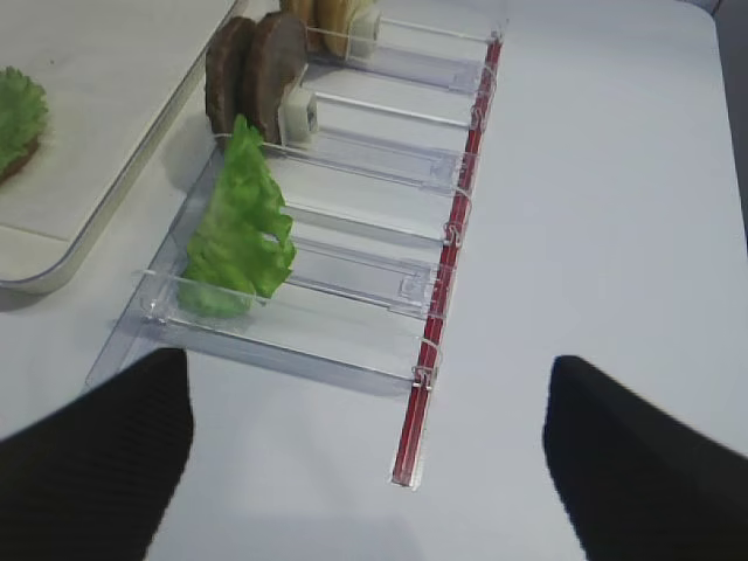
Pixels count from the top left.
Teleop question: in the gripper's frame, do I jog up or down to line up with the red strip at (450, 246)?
down
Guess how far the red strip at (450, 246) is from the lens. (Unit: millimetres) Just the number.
390
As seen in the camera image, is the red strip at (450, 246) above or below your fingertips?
above
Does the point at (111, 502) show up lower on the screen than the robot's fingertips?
yes
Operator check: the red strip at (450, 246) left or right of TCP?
right
